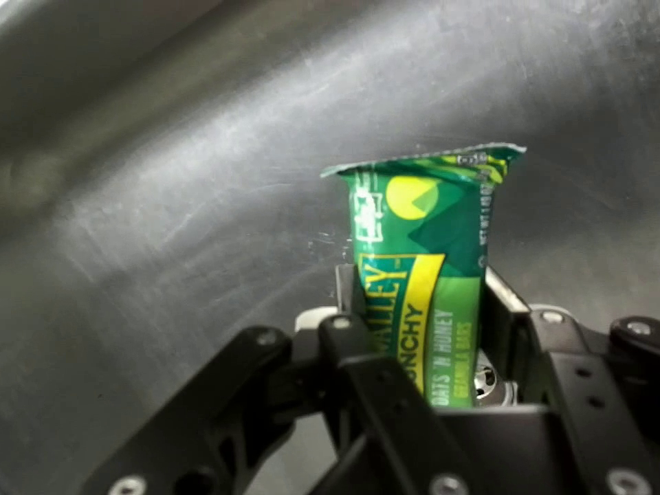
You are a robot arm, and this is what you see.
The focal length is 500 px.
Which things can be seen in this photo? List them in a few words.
granola bar packet, black gripper, metal surface
Going by depth from the camera, is the surface at column 655, row 98 the nearer one relative to the surface at column 276, row 245?
yes
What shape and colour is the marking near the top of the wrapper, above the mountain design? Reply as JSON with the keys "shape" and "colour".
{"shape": "circle", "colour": "yellow"}
For this image, determine the depth of the surface at column 278, row 423. Answer in a sentence.
The surface at column 278, row 423 lies at roughly 12.0 cm from the camera.
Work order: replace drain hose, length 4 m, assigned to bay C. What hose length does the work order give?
4 m
which is nearer, the surface at column 634, row 344 or the green bar at column 418, row 262
Answer in a sentence.
Weighing the surface at column 634, row 344 against the green bar at column 418, row 262 for camera distance, the nearer is the surface at column 634, row 344.
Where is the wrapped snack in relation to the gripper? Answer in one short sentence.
The wrapped snack is between the jaws of the black gripper.
How far does the camera sit from the surface at column 2, row 54? Answer in a sentence.
In camera coordinates, the surface at column 2, row 54 has a depth of 17.1 cm.
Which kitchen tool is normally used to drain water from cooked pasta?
a colander
